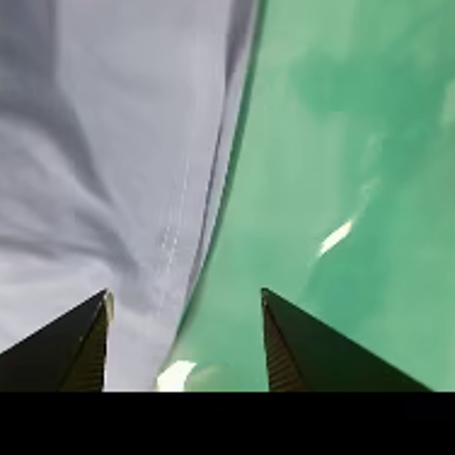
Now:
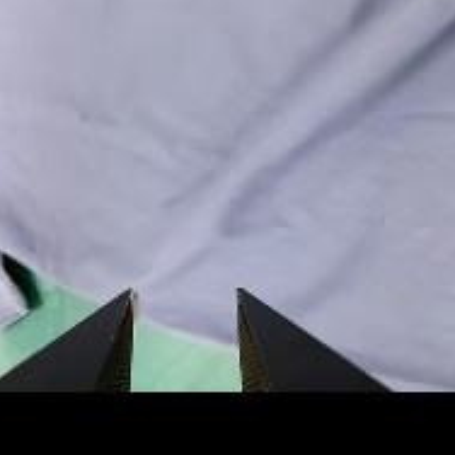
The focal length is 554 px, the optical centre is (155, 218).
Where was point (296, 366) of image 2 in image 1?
on the gripper
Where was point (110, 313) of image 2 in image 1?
on the gripper
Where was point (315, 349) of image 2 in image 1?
on the gripper
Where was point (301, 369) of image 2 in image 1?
on the gripper
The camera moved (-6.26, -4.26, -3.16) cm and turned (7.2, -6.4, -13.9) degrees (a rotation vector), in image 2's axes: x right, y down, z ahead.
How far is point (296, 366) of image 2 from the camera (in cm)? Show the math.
Same point in image 1: it moves with the camera, so can't triangulate
Depth ≈ 11.2 cm
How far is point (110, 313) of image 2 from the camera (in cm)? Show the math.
Same point in image 1: it moves with the camera, so can't triangulate
Depth ≈ 14.7 cm
